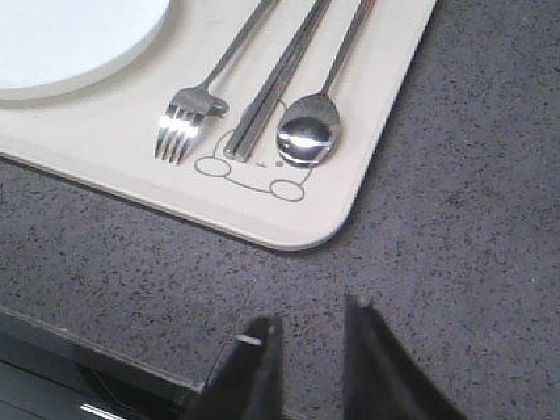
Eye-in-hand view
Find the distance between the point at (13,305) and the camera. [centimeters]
Somewhere near 33.4 cm.
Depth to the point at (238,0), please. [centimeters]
Roughly 46.2 cm from the viewpoint.
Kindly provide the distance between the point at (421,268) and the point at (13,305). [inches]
Estimated: 8.2 in.
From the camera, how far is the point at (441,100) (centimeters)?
Somewhere near 40.7 cm.
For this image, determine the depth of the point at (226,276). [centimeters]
About 34.1 cm.
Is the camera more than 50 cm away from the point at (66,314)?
no
